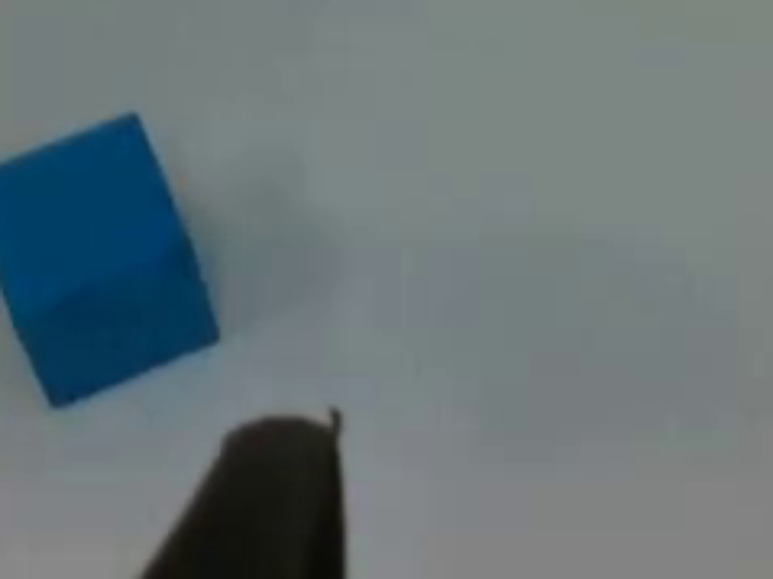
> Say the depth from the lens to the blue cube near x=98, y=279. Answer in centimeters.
50.8
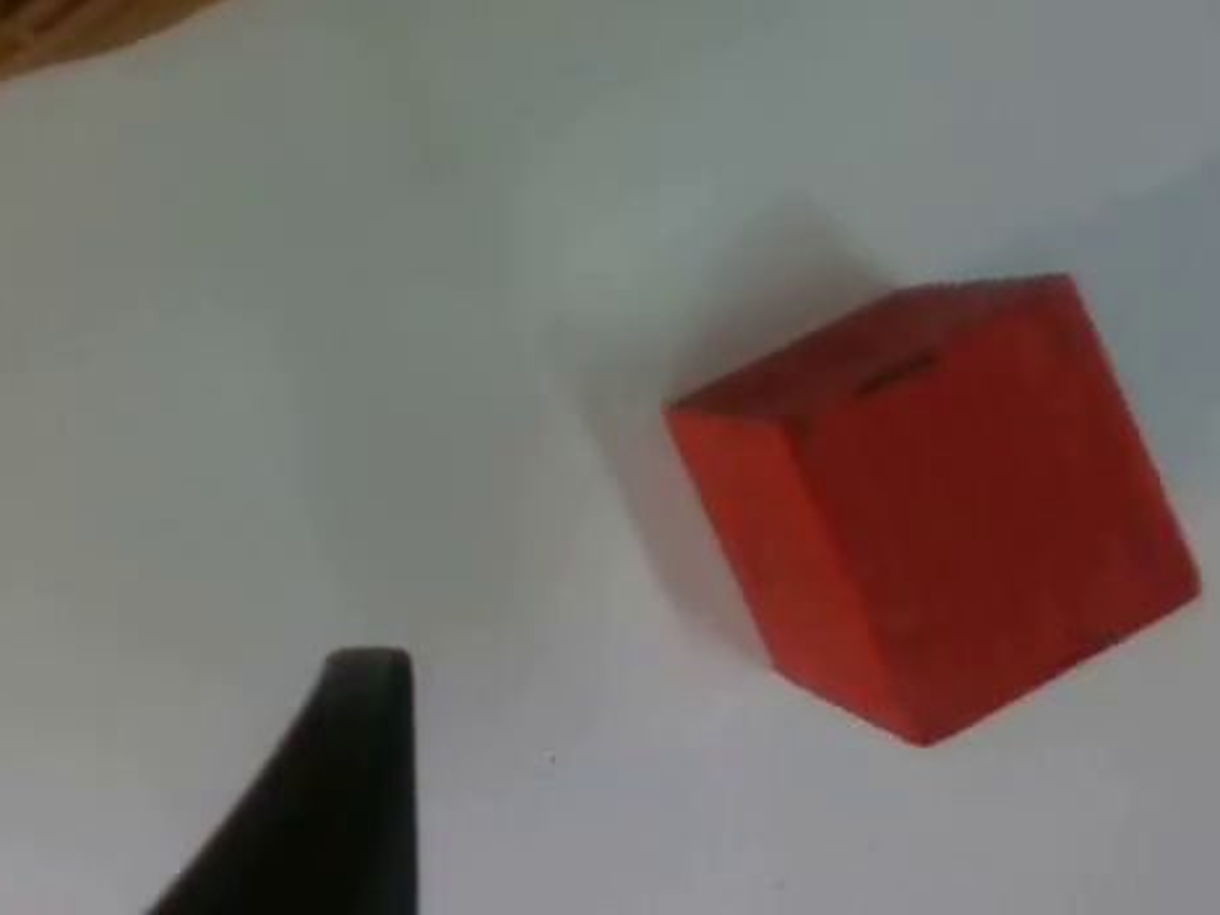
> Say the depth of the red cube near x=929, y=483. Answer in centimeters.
21.7
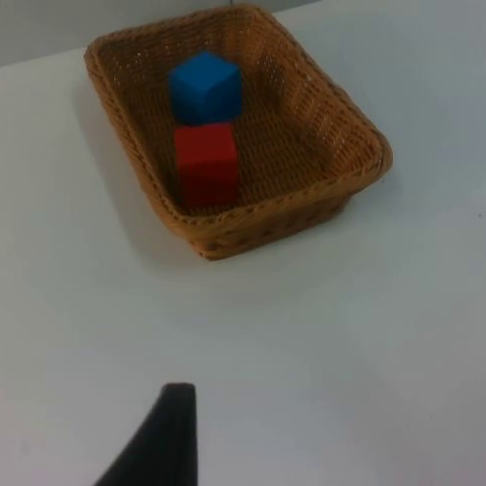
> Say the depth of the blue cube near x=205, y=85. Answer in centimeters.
57.1
